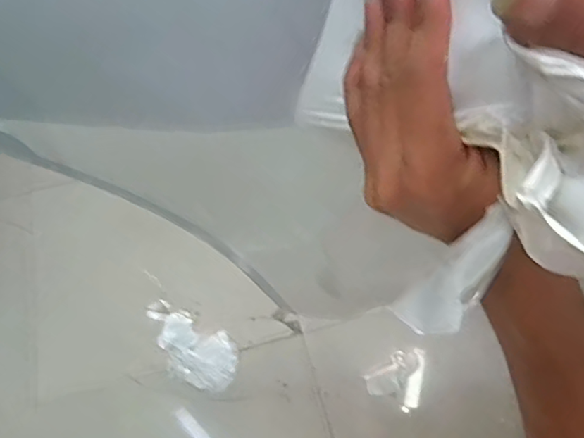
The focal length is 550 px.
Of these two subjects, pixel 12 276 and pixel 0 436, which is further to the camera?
pixel 12 276

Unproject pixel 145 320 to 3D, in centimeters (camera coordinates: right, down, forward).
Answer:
(-34.9, 24.3, 130.6)

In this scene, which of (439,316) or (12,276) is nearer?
(439,316)

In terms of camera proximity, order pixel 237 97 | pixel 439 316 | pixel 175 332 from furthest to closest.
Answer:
pixel 175 332, pixel 237 97, pixel 439 316

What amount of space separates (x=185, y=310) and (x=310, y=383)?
1.121 feet

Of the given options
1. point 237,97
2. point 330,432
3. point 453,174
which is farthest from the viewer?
point 330,432

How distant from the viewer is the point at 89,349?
129.2 cm

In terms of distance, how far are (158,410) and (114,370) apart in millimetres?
142

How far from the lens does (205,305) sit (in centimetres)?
131.0

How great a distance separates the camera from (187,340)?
1278 mm

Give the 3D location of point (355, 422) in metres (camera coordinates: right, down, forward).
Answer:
(0.138, 0.444, 1.192)

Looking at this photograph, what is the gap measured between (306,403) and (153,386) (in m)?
0.35

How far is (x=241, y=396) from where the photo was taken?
120.8cm

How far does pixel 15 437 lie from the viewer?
121.6 centimetres

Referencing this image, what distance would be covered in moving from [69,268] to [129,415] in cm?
40.0

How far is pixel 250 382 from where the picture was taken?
122.2 cm

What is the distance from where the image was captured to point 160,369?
49.27 inches

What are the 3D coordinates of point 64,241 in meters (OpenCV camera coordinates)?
(-0.575, 0.056, 1.385)

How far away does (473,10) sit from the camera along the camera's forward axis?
22.7 centimetres

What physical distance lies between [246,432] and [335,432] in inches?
7.48

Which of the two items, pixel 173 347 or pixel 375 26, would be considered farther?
pixel 173 347

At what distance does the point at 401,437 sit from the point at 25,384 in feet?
2.83

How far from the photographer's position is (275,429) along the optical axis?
1170 mm
